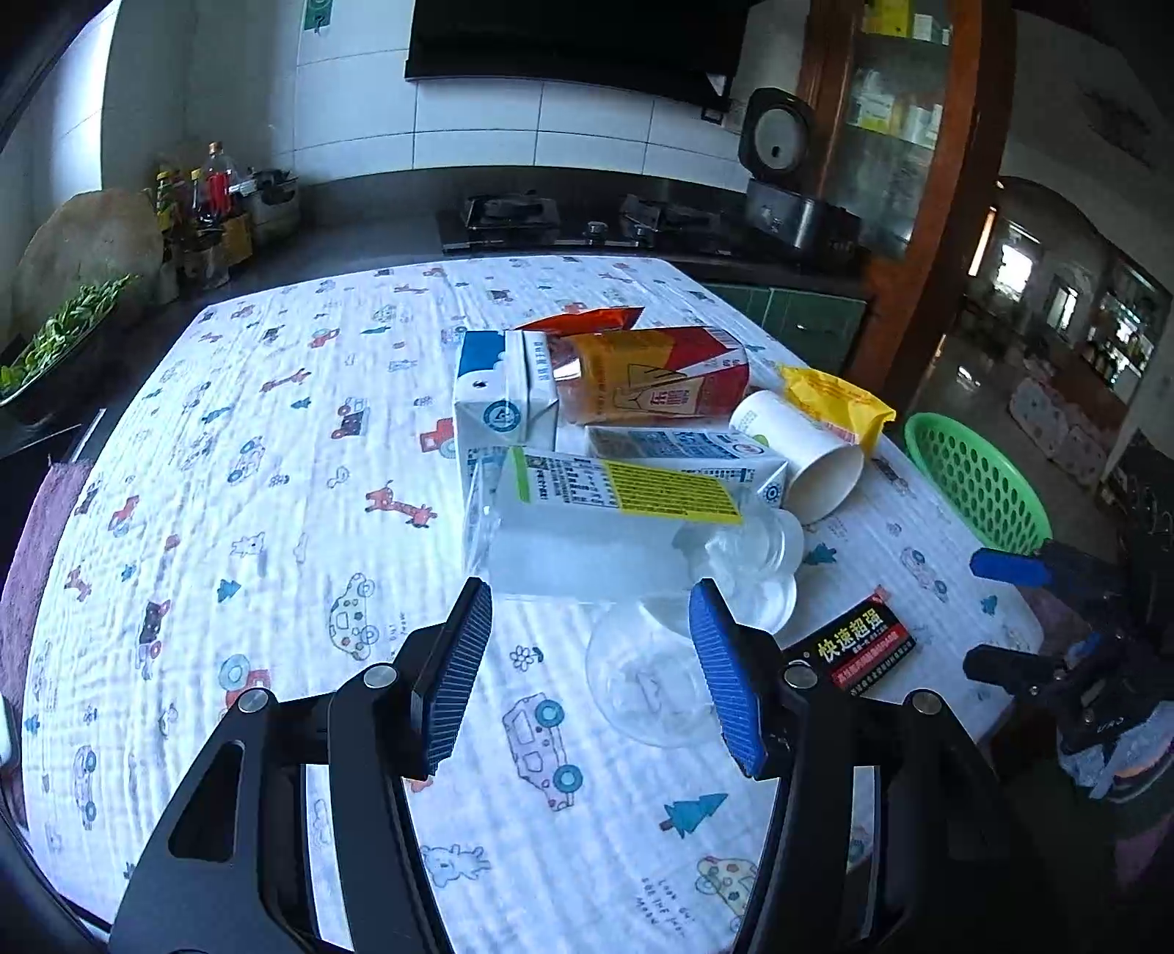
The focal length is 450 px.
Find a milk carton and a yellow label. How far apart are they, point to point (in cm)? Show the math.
Milk carton: pixel (503, 392), depth ≈ 16.9 cm
Yellow label: pixel (650, 492), depth ≈ 18.0 cm
Gap in the image plane ≈ 6.9 cm
Depth gap = 18.0 - 16.9 = 1.1 cm
Total distance = sqrt(gap in the image plane^2 + depth gap^2) = sqrt(6.9^2 + 1.1^2) = 7.0 cm
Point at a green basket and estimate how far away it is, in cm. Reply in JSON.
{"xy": [968, 468], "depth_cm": 49.5}
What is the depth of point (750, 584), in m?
0.23
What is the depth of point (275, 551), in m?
0.22
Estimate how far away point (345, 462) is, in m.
0.28
